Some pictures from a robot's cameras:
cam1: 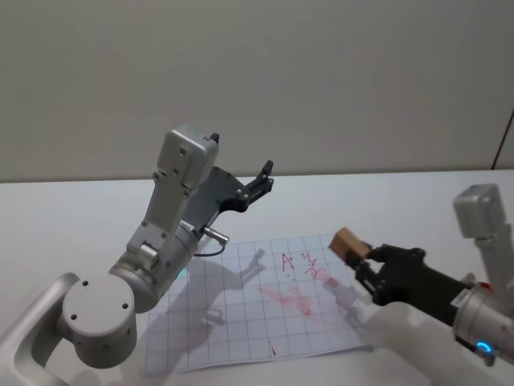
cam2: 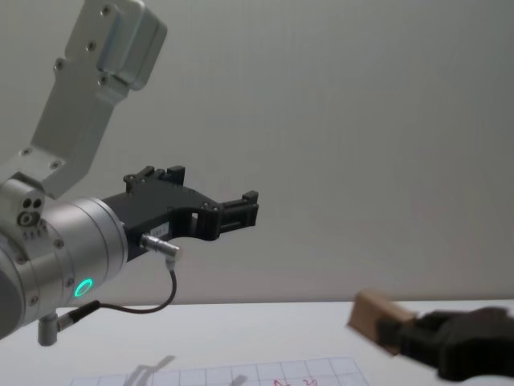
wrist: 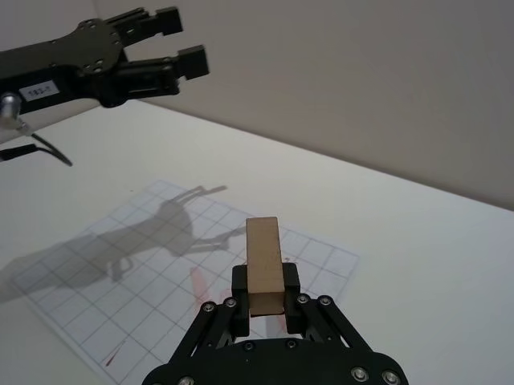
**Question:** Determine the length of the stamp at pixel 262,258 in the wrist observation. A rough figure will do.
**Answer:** 51 mm end to end.

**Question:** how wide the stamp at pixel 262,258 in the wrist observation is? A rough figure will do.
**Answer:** It measures about 18 mm.

